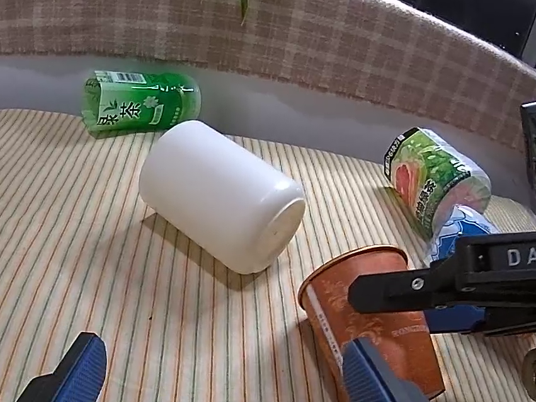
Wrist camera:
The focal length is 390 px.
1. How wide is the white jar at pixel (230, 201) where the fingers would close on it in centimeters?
Maybe 6.7 cm.
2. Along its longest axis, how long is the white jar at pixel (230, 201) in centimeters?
About 10.9 cm.
